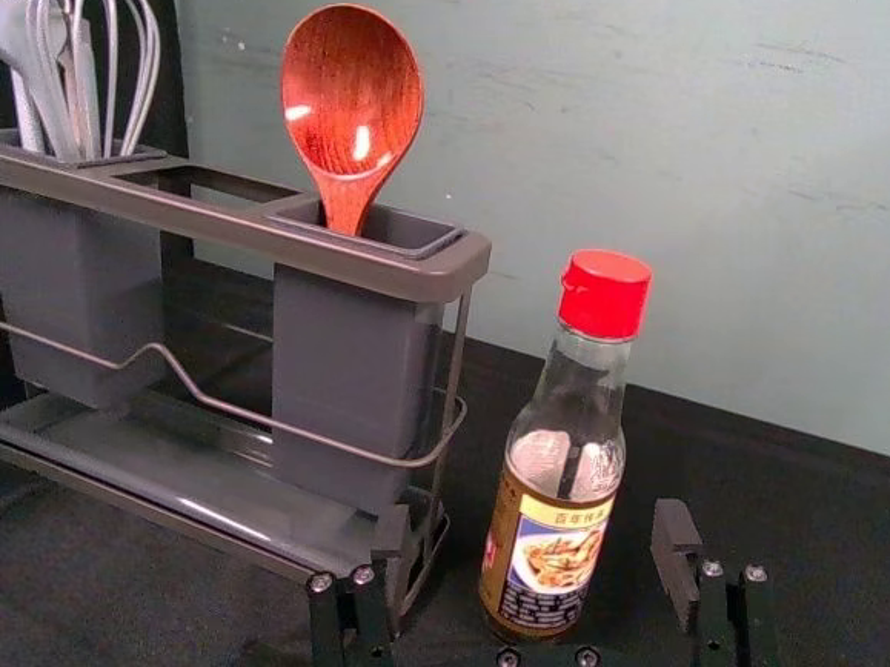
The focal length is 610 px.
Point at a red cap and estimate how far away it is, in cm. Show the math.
Position in the image: (604, 294)
Opposite edges: (561, 285), (646, 305)
Apparent size = √((646 − 561)² + (305 − 285)²) = 87 px
True size ≈ 2.9 cm
Depth = focal length × true size ÷ apparent size = 610 × 2.9 ÷ 87 = 20.3 cm
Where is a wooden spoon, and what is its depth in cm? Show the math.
Position in the image: (352, 102)
Opposite edges: (285, 120), (421, 120)
Apparent size = 421 − 285 = 136 px
True size ≈ 5.7 cm
Depth = focal length × true size ÷ apparent size = 610 × 5.7 ÷ 136 = 25.6 cm
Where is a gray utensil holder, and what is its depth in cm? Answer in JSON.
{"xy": [378, 262], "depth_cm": 20.2}
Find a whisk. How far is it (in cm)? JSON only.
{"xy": [109, 22], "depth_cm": 24.8}
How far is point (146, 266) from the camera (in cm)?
29.0
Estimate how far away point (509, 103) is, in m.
0.743
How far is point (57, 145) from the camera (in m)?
0.257
